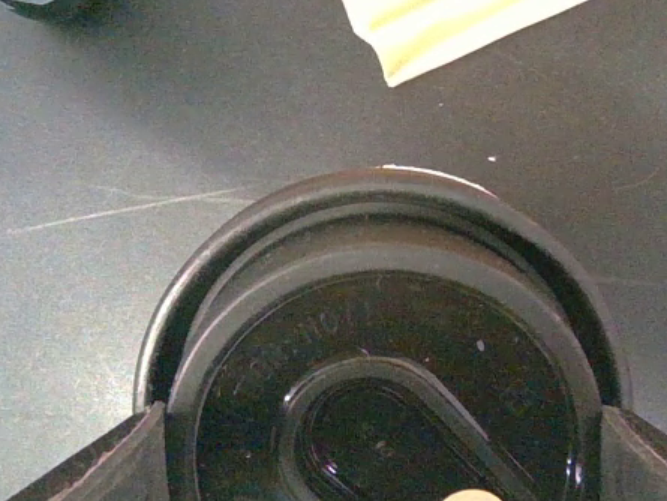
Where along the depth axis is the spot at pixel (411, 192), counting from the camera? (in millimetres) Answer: 97 mm
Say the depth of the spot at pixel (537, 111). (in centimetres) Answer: 23.2 cm
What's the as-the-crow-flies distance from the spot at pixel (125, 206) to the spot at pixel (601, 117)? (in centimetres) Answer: 20.8 cm
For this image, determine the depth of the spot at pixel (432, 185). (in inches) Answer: 3.8 in
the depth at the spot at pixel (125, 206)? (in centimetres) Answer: 27.1 cm
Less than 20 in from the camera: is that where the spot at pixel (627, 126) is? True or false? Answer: True
